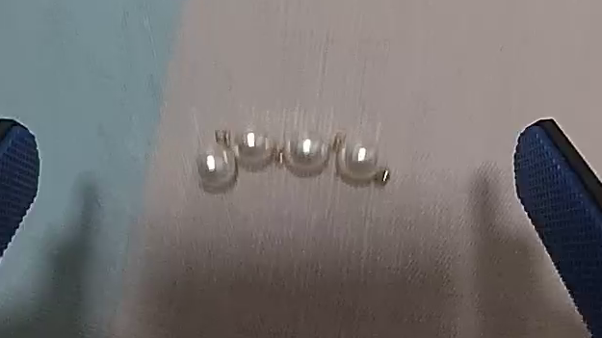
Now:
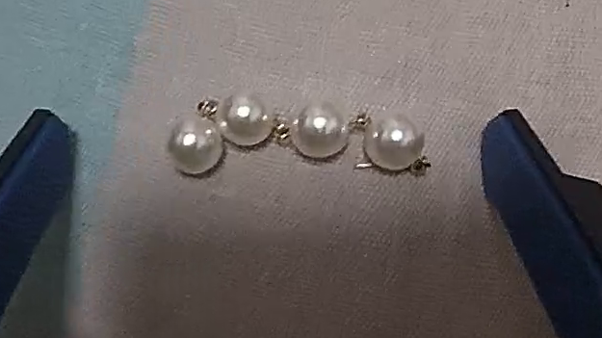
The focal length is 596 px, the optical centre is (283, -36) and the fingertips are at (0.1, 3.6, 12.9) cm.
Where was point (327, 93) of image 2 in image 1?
[312, 121]
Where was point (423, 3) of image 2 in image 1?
[387, 47]
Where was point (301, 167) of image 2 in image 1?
[295, 181]
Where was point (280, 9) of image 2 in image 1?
[274, 56]
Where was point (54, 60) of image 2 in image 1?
[92, 104]
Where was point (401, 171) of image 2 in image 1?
[366, 182]
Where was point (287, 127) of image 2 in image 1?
[283, 149]
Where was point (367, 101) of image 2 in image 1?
[342, 127]
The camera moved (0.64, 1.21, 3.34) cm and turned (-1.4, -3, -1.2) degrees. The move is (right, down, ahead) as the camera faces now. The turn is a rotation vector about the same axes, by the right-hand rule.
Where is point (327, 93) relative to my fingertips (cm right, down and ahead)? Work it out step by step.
In image 1: (312, 121)
Lens distortion: too large to triangulate
Depth ~ 11.9 cm
Right of the camera = (x - centre x) * depth / focal length = (327 - 283) * 11.9 / 596 = 0.9 cm
Down from the camera = (y - centre y) * depth / focal length = (93 - (-36)) * 11.9 / 596 = 2.6 cm
Offset = (right, down, depth) - fingertips = (0.9, 2.6, 11.9) - (0.1, 3.6, 12.9) = (0.8, -1.0, -1.0) cm
Between the fingers? maybe
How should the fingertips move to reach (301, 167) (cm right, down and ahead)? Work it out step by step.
In image 1: (295, 181)
Lens distortion: small
Without the rotation = (295, 181) rotated by (1.4, 3, 1.2) degrees = (322, 166)
Shift in x = 322 - 301 = 21 px
Pixels from centre = 322 - 283 = 39 px
Depth = (focal length * move right - pixels from centre * move ahead) / shift = (596 * 0.64 - 39 * 3.34) / 21 = (381.44 - 130.26) / 21 = 251.18 / 21 = 12.0 cm
Right of the camera ~ 0.4 cm
Down from the camera ~ 4.3 cm
Offset = (right, down, depth) - fingertips = (0.4, 4.3, 12.0) - (0.1, 3.6, 12.9) = (0.3, 0.7, -0.9) cm
Between the fingers? yes
